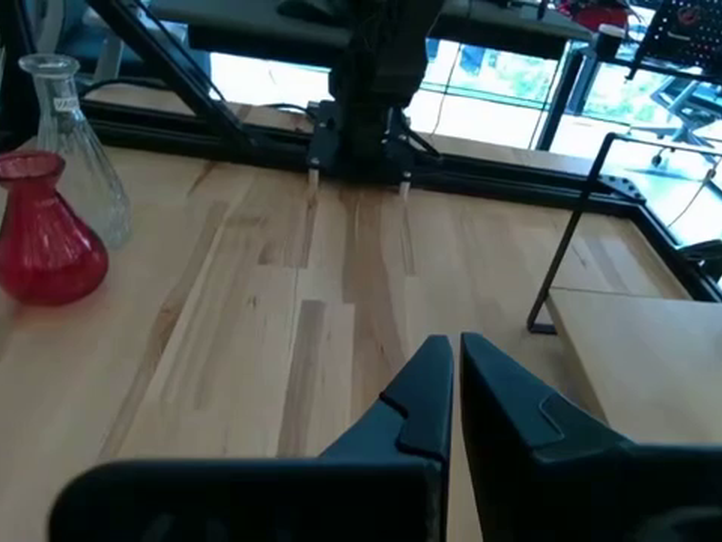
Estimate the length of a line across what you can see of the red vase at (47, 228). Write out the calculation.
Real span ≈ 10.6 cm
Endpoints: (41, 151), (53, 304)
Span in the image = √((53 − 41)² + (304 − 151)²) = 153 px
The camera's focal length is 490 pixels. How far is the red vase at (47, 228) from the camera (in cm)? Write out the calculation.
Distance = focal length × real span ÷ span in the image = 490 × 10.6 ÷ 153 = 33.9 cm
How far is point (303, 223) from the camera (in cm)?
49.7
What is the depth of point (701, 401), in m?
0.337
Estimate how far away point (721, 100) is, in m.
3.055
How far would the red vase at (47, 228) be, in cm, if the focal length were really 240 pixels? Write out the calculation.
Distance = focal length × real span ÷ span in the image = 240 × 10.6 ÷ 153 = 16.6 cm
